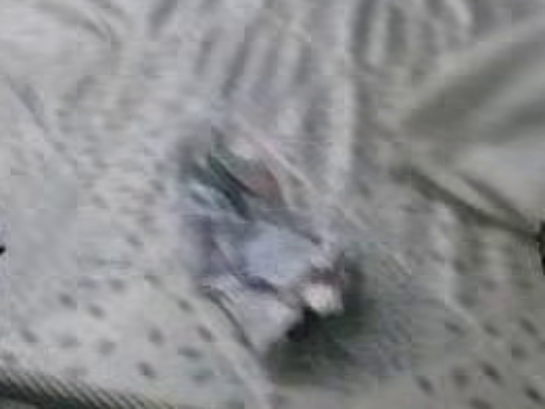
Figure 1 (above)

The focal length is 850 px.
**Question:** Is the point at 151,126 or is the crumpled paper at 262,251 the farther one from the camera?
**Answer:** the point at 151,126

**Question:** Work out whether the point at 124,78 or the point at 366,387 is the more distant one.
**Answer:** the point at 124,78

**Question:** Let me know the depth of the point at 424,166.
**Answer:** 43.6 centimeters

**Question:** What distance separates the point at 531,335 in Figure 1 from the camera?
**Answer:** 37.5 centimeters

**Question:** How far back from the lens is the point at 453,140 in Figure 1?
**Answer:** 43.0 centimeters

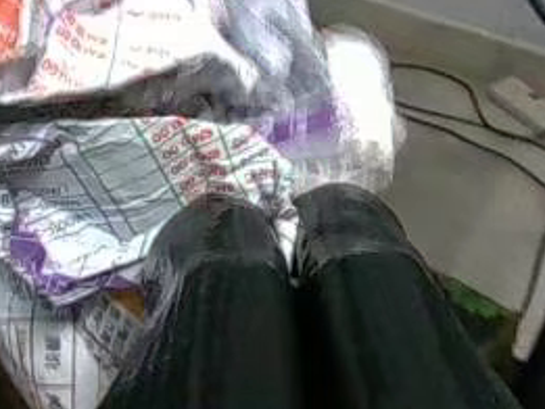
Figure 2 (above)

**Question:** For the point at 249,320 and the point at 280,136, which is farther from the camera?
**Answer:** the point at 280,136

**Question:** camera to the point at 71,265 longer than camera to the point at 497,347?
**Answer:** no

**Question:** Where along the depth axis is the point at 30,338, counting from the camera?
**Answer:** 10.8 centimeters

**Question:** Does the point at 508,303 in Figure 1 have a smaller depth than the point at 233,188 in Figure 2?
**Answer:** no

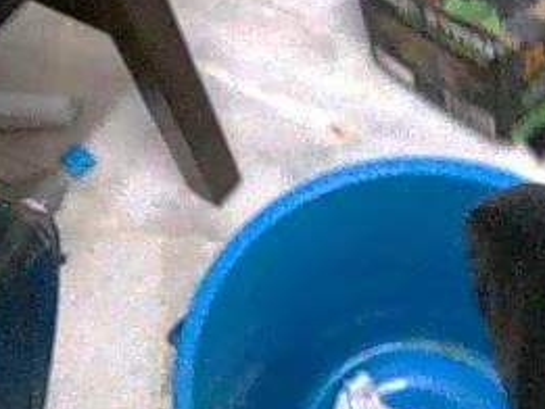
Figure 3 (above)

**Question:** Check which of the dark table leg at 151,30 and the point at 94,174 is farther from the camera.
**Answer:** the point at 94,174

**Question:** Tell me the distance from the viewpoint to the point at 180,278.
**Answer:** 80.0 centimeters

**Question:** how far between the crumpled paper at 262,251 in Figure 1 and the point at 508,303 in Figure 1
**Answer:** 11.5 centimeters

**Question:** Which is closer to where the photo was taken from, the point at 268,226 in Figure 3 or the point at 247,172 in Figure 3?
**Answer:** the point at 268,226 in Figure 3

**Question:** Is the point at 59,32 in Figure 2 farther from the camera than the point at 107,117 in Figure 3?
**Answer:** no

